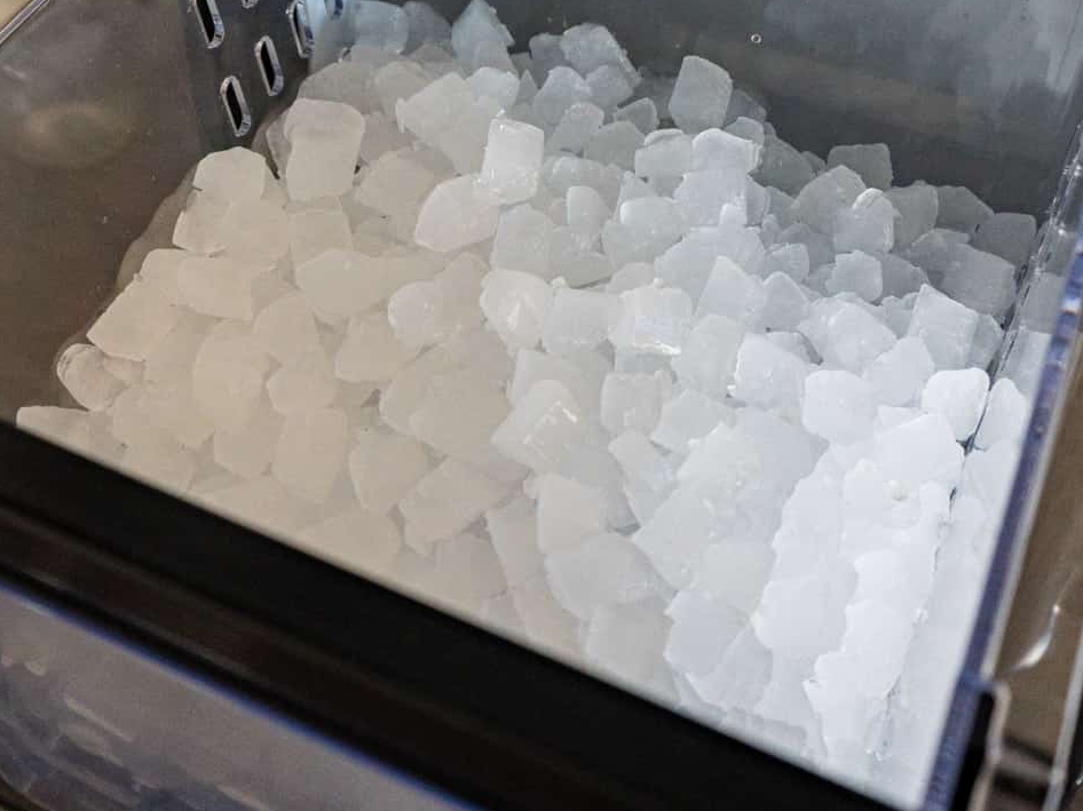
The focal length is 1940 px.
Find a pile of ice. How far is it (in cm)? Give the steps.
Position in the image: (587, 370)
Edges: (176, 230), (991, 518)
Span in pixels = √((991 - 176)² + (518 - 230)²) = 864 px
Physical span ≈ 18.0 cm
Distance = focal length × physical span / span in pixels = 1940 × 18.0 / 864 = 40.4 cm
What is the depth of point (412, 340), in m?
0.410
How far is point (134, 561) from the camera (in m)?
0.306
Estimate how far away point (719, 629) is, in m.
0.357
